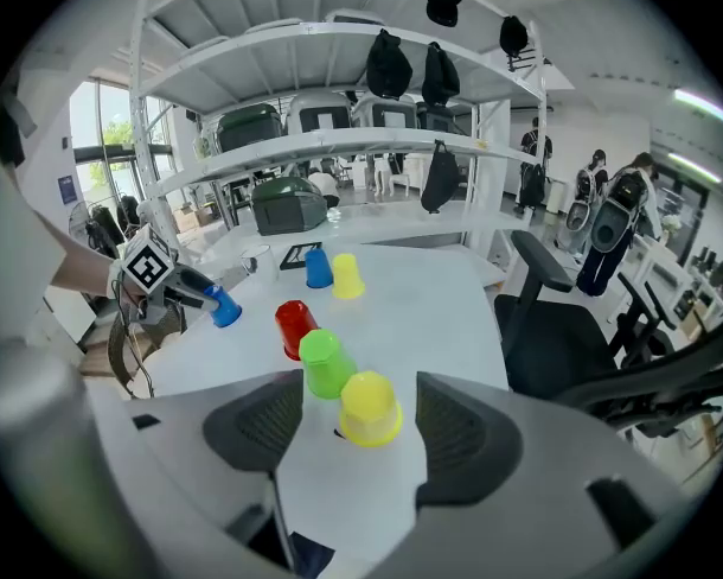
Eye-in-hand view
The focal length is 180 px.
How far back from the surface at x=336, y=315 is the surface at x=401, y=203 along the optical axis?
32.9in.

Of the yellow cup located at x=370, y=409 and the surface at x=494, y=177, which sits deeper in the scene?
The surface at x=494, y=177.

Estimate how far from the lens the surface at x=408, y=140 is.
21.1in.

